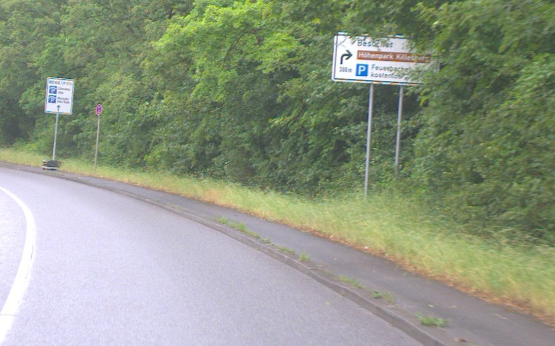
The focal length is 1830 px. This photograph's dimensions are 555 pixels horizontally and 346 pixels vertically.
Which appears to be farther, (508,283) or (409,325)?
(508,283)

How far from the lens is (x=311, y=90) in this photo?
41817 mm

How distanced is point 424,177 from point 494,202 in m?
4.25

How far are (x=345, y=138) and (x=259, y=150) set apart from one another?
12.7 m

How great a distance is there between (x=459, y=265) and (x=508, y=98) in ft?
26.2

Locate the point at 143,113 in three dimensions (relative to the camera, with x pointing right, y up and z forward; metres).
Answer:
(-5.57, 2.44, 75.98)

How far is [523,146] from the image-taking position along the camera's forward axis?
26.1 m

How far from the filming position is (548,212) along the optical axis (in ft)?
82.9

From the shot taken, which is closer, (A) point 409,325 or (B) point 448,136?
(A) point 409,325

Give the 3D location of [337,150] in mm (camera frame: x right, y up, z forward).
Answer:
(1454, 561, 44573)

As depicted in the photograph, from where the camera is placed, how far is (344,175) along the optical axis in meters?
43.2

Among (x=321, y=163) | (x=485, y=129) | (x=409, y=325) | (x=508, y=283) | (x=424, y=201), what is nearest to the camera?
(x=409, y=325)

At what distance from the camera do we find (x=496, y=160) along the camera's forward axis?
2875 cm

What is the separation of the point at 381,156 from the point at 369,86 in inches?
64.3

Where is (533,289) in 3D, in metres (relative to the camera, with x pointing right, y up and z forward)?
(2.35, -1.07, 16.93)

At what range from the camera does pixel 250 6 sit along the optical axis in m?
45.8

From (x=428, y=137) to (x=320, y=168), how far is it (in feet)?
17.7

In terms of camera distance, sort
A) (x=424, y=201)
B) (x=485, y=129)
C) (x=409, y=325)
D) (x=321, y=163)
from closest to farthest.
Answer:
(x=409, y=325), (x=485, y=129), (x=424, y=201), (x=321, y=163)

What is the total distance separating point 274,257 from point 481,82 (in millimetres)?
8030

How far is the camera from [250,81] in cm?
4711

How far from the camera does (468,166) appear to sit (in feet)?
104

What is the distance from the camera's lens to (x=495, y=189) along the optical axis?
29.0 meters

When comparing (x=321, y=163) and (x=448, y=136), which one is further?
(x=321, y=163)
